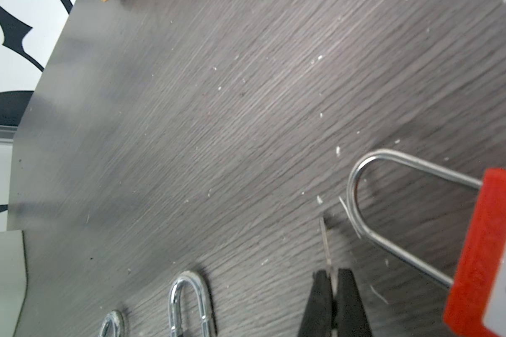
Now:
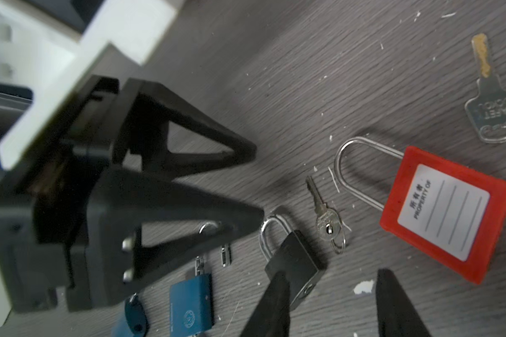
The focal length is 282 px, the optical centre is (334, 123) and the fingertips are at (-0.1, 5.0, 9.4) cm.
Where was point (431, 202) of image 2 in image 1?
out of view
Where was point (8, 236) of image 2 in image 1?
out of view
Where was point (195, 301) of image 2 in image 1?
out of view
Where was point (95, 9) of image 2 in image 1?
out of view
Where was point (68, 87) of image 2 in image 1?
out of view
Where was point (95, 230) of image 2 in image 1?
out of view
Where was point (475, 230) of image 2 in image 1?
out of view
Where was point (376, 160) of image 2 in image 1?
[418, 185]
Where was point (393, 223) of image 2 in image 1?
[475, 325]
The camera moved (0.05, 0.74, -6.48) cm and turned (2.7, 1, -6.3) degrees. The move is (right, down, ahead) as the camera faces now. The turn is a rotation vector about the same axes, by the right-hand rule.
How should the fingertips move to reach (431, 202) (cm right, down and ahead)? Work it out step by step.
Same point in image 1: out of view, so can't triangulate
Depth by eye ≈ 12.1 cm
Right of the camera ≈ 4.2 cm
Down from the camera ≈ 3.2 cm
Offset = (right, down, depth) − fingertips = (4.2, 3.2, 12.1) − (-0.1, 5.0, 9.4) = (4.3, -1.8, 2.7) cm
Between the fingers? no
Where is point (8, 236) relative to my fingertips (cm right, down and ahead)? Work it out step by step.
Same point in image 1: out of view, so can't triangulate
Depth by eye ≈ 10.3 cm
Right of the camera ≈ -12.0 cm
Down from the camera ≈ 3.9 cm
Offset = (right, down, depth) − fingertips = (-12.0, 3.9, 10.3) − (-0.1, 5.0, 9.4) = (-11.9, -1.1, 0.9) cm
Between the fingers? no
